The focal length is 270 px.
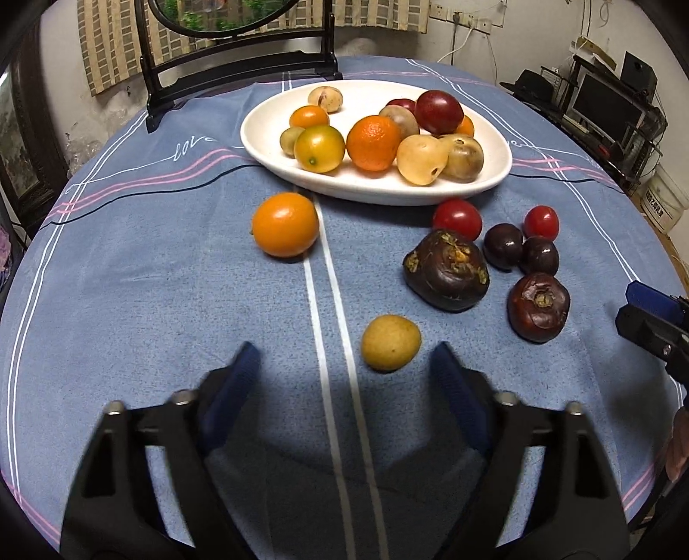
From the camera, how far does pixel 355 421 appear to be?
105 millimetres

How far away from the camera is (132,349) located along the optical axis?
0.12 metres

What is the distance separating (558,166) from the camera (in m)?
0.23

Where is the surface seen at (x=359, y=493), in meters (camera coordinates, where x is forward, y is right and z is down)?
(0.083, 0.007, 0.094)

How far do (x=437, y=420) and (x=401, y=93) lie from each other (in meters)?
0.35

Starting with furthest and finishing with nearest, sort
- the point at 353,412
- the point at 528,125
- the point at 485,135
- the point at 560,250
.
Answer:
the point at 528,125 → the point at 485,135 → the point at 560,250 → the point at 353,412

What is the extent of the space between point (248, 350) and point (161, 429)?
0.181ft

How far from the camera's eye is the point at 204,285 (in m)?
0.14

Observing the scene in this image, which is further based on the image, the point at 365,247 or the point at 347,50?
the point at 347,50

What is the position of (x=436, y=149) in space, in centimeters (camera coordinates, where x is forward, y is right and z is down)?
(16.6, 6.6, -8.8)

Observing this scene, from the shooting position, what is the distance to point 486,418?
0.203 feet

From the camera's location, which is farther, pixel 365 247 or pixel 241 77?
pixel 241 77

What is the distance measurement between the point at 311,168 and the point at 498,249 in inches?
5.39

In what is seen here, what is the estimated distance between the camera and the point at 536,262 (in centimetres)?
13.5

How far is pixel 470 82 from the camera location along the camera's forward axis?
41.0 centimetres

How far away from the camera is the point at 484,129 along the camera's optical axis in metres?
0.23

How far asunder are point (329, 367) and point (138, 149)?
0.39m

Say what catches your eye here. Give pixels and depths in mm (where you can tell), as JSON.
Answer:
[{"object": "monitor", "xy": [607, 110]}, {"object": "small yellowish-tan round fruit", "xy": [391, 342], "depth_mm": 106}, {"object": "white oval ceramic dish", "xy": [374, 189], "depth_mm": 144}, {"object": "round table", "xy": [128, 301], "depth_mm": 132}, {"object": "glossy orange kumquat", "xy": [284, 224], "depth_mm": 135}]
